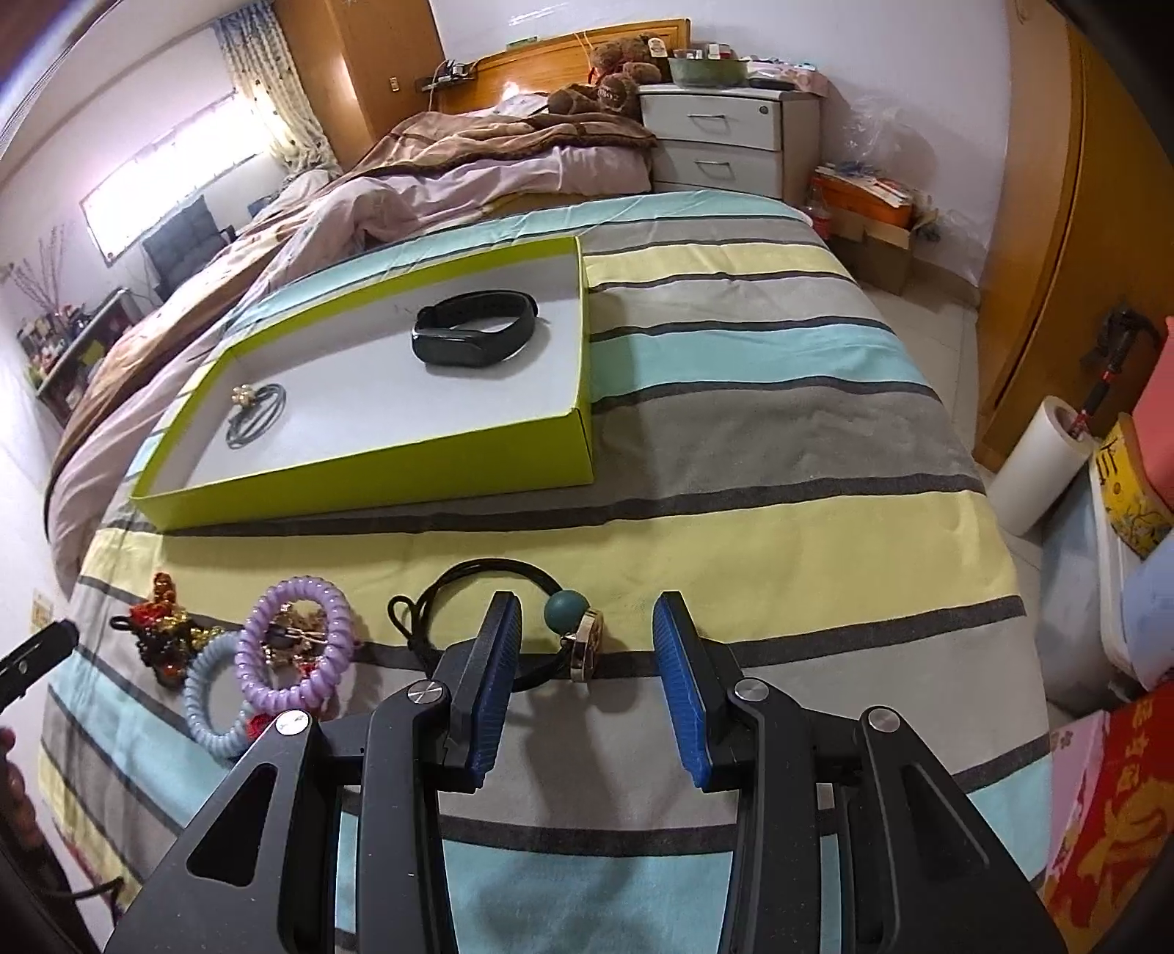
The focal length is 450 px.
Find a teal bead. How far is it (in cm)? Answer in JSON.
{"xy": [564, 610], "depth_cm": 12.3}
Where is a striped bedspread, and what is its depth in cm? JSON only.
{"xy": [784, 475], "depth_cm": 14.5}
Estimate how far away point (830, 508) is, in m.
0.135
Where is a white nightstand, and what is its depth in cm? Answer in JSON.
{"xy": [739, 140], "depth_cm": 81.9}
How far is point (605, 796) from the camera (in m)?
0.098
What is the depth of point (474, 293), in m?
0.226
